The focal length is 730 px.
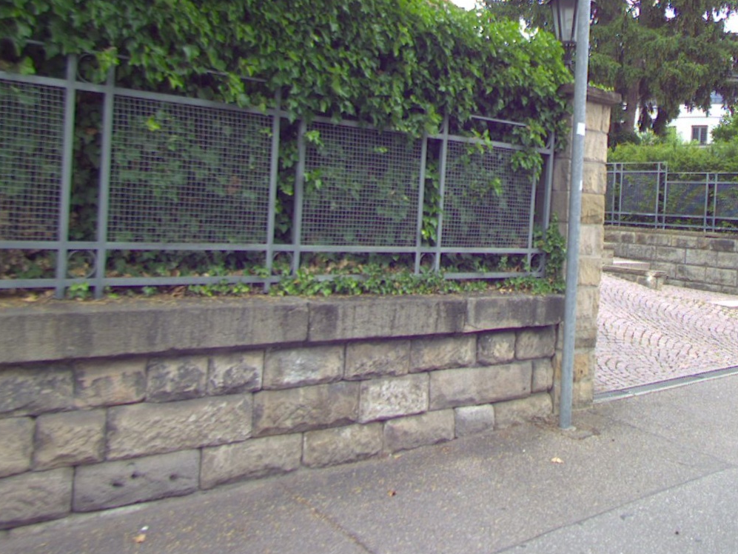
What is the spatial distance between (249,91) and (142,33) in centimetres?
58

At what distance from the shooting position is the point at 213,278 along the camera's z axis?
3538 millimetres

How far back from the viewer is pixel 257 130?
11.9 ft

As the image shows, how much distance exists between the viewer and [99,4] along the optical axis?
3.10 m

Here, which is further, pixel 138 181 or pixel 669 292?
pixel 669 292

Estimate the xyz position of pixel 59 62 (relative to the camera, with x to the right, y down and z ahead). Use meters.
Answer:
(-1.29, -0.87, 3.18)

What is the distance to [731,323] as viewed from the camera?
316 inches

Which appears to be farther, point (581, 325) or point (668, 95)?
point (668, 95)

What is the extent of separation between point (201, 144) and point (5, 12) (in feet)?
3.20

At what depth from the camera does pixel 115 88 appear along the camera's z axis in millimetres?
3205

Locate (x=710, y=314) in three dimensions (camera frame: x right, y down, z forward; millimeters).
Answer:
(4036, 431, 8364)

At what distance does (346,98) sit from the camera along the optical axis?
3.85 metres

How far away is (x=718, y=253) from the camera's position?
34.6ft

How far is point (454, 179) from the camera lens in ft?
14.1

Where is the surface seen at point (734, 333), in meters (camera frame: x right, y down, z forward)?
(3.95, 0.60, 7.64)

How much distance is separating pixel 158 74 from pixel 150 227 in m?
0.68

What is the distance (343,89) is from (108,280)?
1.42 meters

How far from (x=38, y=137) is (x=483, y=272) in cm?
252

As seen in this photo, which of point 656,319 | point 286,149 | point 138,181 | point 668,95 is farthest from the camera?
point 668,95

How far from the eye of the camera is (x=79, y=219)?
11.3ft

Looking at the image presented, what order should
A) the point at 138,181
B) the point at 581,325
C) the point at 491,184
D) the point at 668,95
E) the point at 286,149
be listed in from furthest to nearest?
the point at 668,95
the point at 581,325
the point at 491,184
the point at 286,149
the point at 138,181

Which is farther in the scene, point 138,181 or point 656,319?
point 656,319

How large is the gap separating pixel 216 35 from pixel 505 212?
7.02 ft
